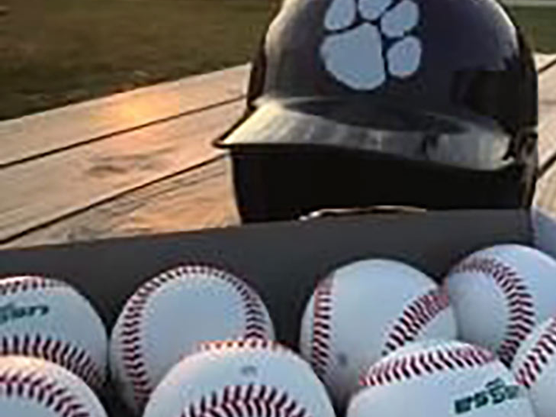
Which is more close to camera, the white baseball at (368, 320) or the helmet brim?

The white baseball.

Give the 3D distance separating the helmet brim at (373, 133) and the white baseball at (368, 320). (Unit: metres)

0.234m.

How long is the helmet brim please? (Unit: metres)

0.175m.

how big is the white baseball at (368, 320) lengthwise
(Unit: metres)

0.073m.

